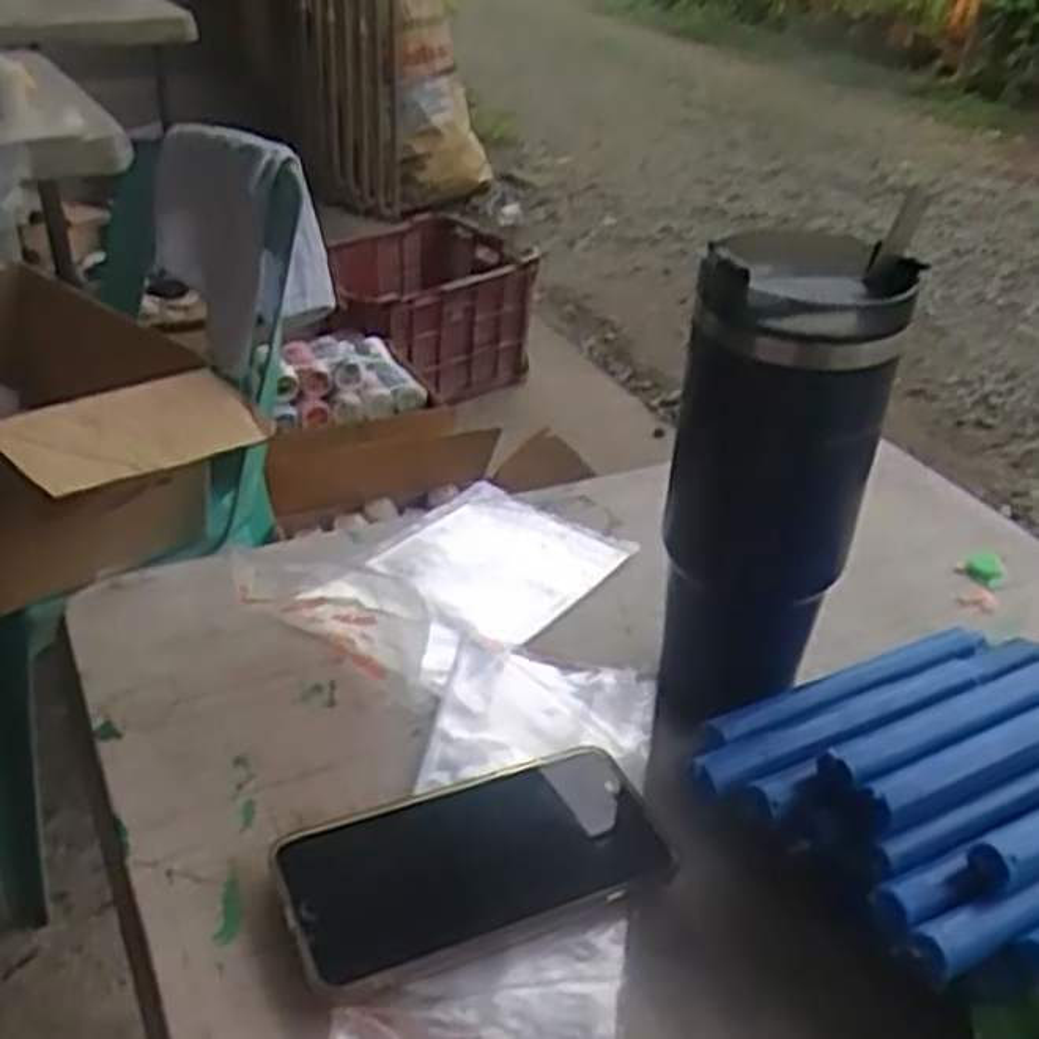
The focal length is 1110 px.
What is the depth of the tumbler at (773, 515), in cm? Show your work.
Edges: (799, 230), (688, 732)
True span across the view ≈ 23.5 cm
Span in pixels = √((799 - 688)² + (732 - 230)²) = 514 px
Distance = focal length · true span / span in pixels = 1110 · 23.5 / 514 = 50.7 cm
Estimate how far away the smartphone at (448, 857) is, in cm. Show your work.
Edges: (289, 926), (649, 815)
True span across the view ≈ 15.8 cm
Span in pixels = √((649 - 289)² + (926 - 815)²) = 377 px
Distance = focal length · true span / span in pixels = 1110 · 15.8 / 377 = 46.5 cm
